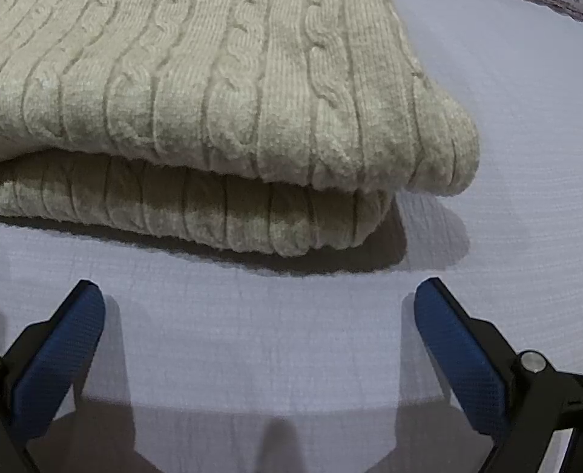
Query: Using depth, how far is pixel (x=183, y=436) from pixel (x=352, y=403)?
Result: 4.9 cm.
Query: Need depth of pixel (x=114, y=301) from the camera.
Result: 11.0 cm.
Query: Is it the case that pixel (x=178, y=93) lies farther from the camera than pixel (x=575, y=115)?
Result: No.
